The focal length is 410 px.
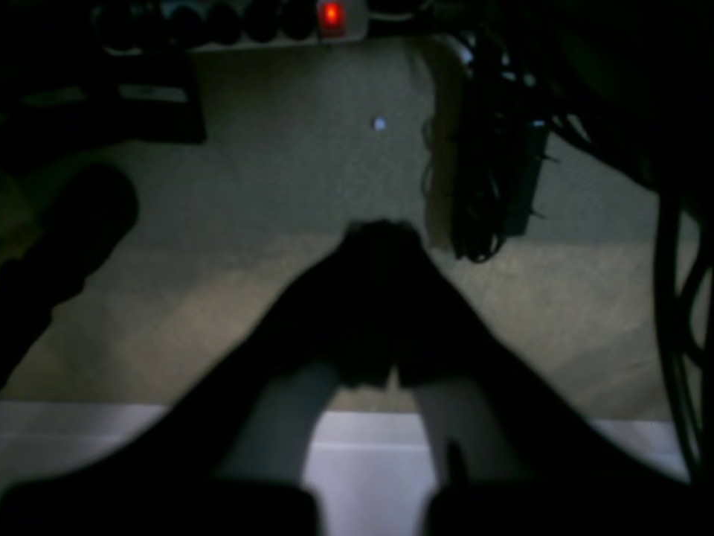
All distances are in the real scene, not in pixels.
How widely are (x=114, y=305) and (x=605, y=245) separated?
48.3cm

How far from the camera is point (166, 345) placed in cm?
46.4

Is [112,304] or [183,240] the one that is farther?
[112,304]

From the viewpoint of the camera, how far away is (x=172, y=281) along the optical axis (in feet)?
1.326

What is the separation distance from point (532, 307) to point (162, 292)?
36.8cm

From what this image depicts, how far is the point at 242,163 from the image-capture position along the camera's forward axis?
0.323 m

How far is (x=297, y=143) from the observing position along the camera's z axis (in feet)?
1.011

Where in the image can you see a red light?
(332, 14)

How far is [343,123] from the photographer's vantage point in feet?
0.973

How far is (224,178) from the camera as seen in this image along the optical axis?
1.090 ft

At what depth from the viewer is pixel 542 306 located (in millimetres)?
386

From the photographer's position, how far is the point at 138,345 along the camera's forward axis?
0.468 metres

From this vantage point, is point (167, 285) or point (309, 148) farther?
point (167, 285)

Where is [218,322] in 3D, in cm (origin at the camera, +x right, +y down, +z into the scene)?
(-14.7, 5.8, 43.4)

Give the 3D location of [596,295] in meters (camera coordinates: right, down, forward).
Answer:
(0.227, 0.026, 0.373)

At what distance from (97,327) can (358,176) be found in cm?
34.9

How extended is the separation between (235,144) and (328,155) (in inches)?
2.82

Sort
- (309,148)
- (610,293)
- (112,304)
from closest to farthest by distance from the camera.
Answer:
(309,148) → (610,293) → (112,304)
